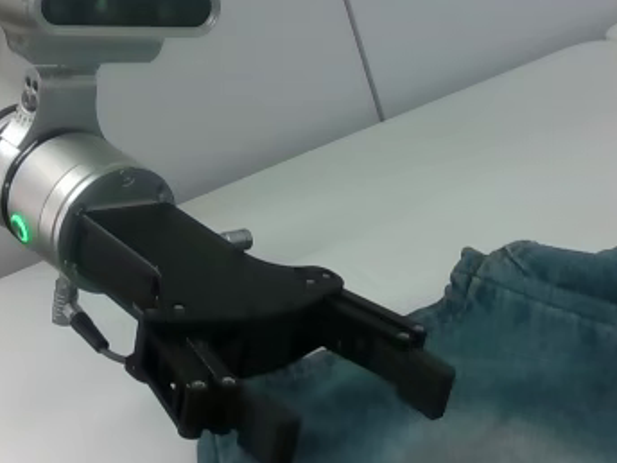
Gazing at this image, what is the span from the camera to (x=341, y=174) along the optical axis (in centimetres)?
81.9

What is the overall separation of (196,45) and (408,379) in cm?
53.0

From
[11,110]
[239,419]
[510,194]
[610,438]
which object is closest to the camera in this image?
[239,419]

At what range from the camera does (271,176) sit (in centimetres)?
86.8

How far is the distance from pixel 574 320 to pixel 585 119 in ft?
1.012

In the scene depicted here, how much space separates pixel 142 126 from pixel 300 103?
133mm

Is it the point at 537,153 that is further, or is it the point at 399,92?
the point at 399,92

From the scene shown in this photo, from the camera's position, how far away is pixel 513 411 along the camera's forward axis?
463 millimetres

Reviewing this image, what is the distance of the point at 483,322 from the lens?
1.714 ft

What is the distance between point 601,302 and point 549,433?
0.075m

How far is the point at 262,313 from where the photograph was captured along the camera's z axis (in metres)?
0.379

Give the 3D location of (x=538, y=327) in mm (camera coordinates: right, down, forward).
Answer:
(104, 44, 498)

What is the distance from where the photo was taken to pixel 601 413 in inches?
17.29

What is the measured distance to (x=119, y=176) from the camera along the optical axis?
0.456m

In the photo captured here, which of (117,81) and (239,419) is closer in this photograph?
(239,419)

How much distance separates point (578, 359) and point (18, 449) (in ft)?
0.987

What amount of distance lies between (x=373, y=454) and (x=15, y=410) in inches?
10.11

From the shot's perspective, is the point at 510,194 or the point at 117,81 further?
the point at 117,81

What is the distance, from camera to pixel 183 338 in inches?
14.51

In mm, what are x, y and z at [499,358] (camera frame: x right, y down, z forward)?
(87, 58, 500)

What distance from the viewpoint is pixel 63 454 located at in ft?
1.847

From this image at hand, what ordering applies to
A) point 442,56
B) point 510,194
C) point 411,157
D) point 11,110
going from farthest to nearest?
point 442,56
point 411,157
point 510,194
point 11,110

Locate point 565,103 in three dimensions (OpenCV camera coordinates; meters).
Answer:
(0.188, -0.094, 0.802)
